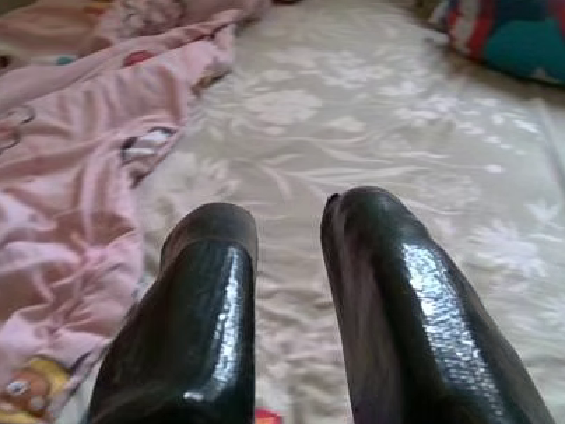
Which one's further back, the surface at (111, 301) or the surface at (141, 21)? The surface at (141, 21).
Any idea how far the surface at (86, 87) is from the surface at (513, 267)? 57.7 centimetres.
From the camera, how far is the surface at (512, 230)? 67.2 centimetres.
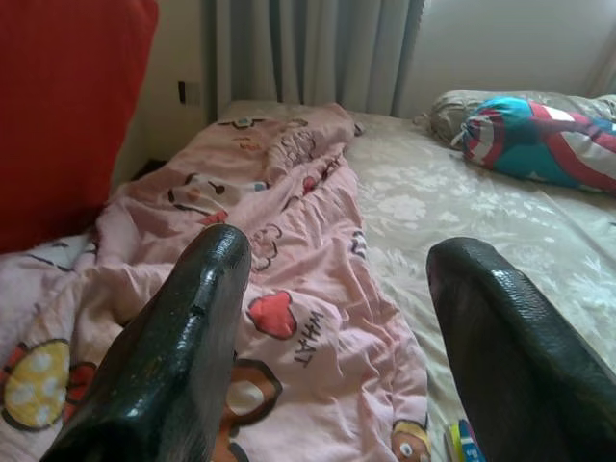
Which one's further back, the surface at (328, 130) or the surface at (177, 243)? The surface at (328, 130).
Any idea how far the surface at (328, 130) is from the surface at (294, 333)? 68.9 centimetres.
From the camera, how far is the surface at (547, 152)? 102.5 centimetres.
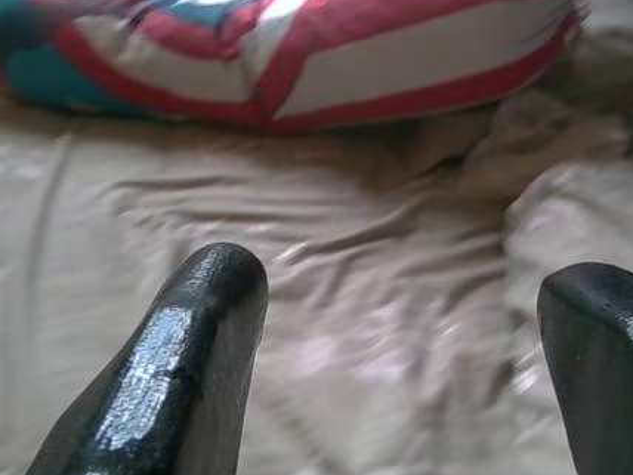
Which one's further back, the surface at (259, 160) or the surface at (515, 472)? The surface at (259, 160).
Any idea how far the surface at (259, 160) is from the surface at (599, 116)? 48.0 centimetres.
From the camera, how far is the surface at (602, 33)? 79.2 centimetres.
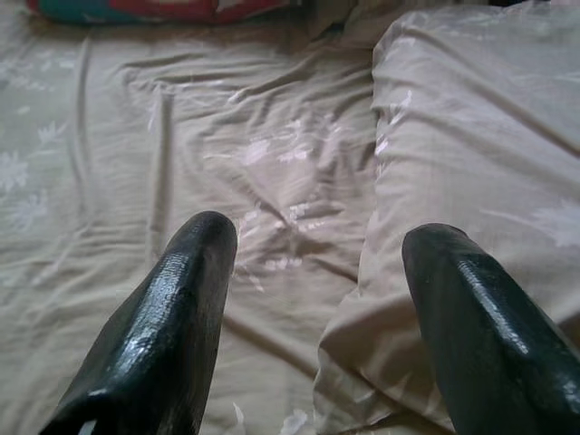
Which one's further back, the surface at (112, 96) or the surface at (311, 13)? The surface at (311, 13).
Any idea how far the surface at (311, 13) is from the surface at (349, 13)? 8.7 centimetres.
From the camera, how far is the surface at (124, 78)? 70.5 centimetres.
